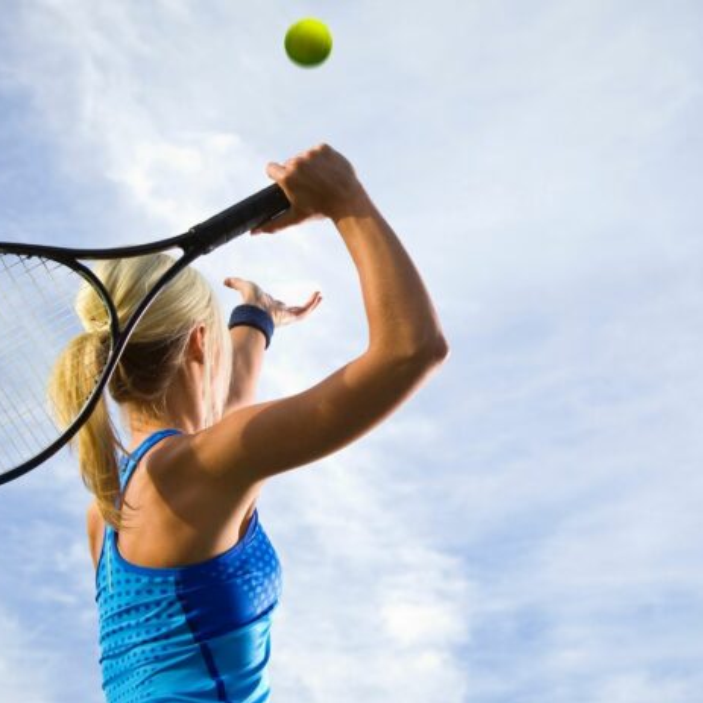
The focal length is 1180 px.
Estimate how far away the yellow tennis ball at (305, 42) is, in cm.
509.8
